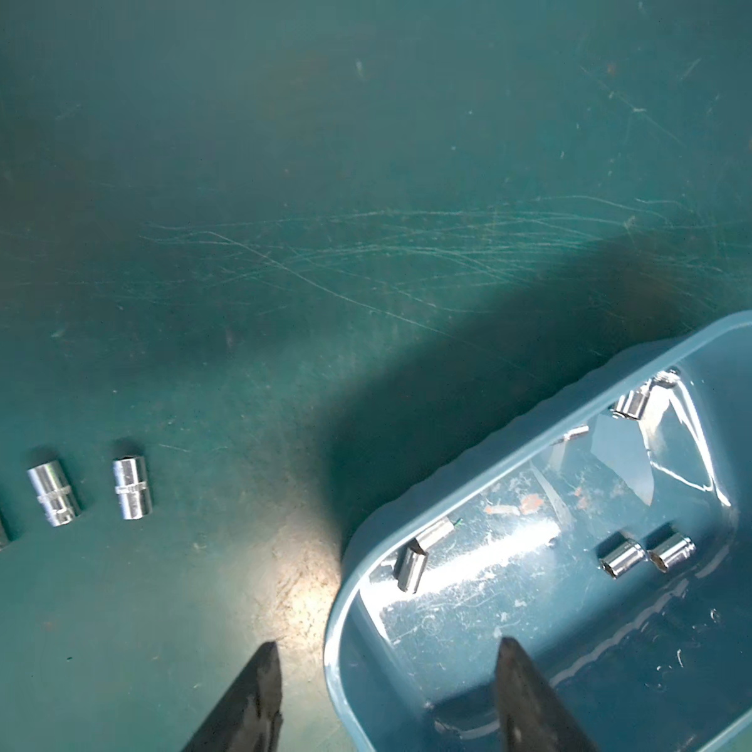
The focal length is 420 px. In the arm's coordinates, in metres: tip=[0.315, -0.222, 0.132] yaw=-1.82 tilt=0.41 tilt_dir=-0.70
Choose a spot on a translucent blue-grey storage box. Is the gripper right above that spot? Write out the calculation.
Translucent blue-grey storage box: pixel (669, 653)
Going straight down, the gripper lands at: (346, 476)
Error right in the image: about 0.163 m
Error up in the image: about -0.090 m
Image right, in the arm's axes = (cos(yaw), sin(yaw)) = (cos(-1.82), sin(-1.82)) = (-0.247, -0.969)
Image up, in the arm's axes = (-sin(yaw), cos(yaw)) = (0.969, -0.247)
Move = error right * image right + error up * image up = 0.163 * (-0.247, -0.969) + (-0.090) * (0.969, -0.247) = (-0.127, -0.136) m
New position = tip + move = (0.315, -0.222) + (-0.127, -0.136) = (0.188, -0.358) m
Length of the move = sqrt((-0.127)^2 + (-0.136)^2) = 0.186 m
Lined up (within 0.02 m)? 0.186 >= 0.02, so no
